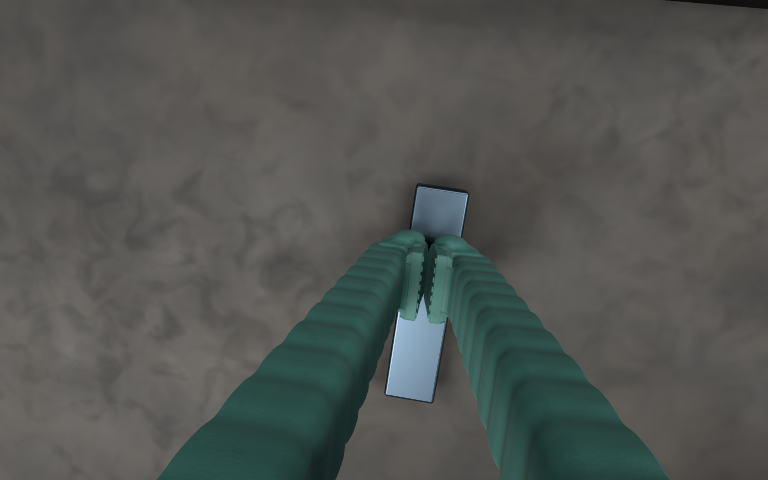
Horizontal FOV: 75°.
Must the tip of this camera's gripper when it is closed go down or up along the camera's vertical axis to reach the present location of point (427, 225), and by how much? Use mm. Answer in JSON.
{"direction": "up", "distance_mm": 29}

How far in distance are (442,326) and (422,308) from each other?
0.017m

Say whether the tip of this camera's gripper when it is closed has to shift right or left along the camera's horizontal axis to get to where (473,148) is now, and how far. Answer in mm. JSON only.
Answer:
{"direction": "right", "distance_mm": 32}

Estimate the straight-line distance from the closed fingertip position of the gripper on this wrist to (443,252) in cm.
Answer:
3.2

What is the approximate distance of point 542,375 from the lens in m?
0.134

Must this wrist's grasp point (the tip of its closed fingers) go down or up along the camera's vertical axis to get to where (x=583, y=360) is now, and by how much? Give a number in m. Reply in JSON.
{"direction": "down", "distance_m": 0.061}

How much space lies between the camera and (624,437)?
105 millimetres

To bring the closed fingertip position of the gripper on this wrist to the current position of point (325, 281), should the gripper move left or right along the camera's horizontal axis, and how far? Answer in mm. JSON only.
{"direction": "left", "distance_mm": 65}

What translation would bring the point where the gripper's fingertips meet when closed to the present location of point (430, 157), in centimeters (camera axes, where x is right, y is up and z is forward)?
(0.5, 7.3, 2.2)

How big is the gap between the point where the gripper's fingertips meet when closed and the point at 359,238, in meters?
0.058

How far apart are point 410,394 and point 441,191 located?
133mm

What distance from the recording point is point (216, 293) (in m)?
0.351

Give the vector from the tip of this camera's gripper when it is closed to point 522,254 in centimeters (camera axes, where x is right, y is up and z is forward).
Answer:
(6.5, 1.1, 2.8)

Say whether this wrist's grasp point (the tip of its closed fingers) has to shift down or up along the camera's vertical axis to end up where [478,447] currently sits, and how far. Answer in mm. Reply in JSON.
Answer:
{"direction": "down", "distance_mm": 126}

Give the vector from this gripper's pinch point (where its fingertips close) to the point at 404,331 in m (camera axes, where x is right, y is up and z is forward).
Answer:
(-0.012, -0.038, 0.020)

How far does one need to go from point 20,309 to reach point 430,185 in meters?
0.309

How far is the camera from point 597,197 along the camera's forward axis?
31.9cm

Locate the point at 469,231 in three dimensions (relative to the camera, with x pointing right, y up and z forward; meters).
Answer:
(0.056, 0.006, 0.329)

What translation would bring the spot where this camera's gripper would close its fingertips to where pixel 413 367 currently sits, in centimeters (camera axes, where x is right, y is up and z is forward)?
(-0.6, -6.2, 2.4)

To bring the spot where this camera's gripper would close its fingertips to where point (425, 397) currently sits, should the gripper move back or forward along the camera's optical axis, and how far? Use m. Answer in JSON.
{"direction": "forward", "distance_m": 0.027}
